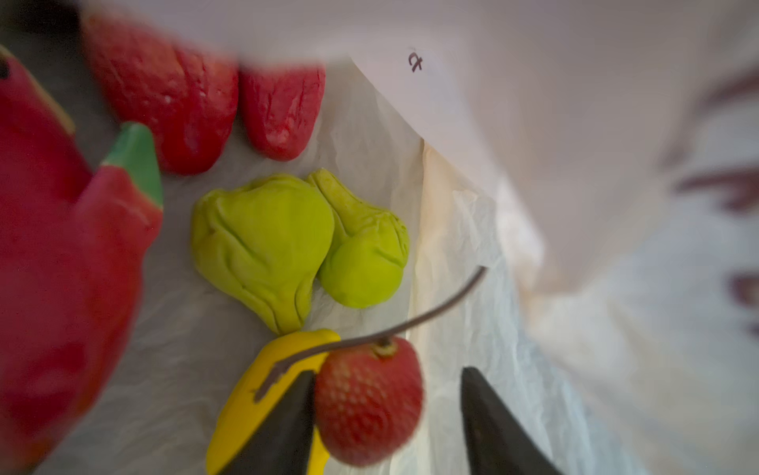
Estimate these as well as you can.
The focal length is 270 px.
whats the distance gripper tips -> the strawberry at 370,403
roughly 1.7 centimeters
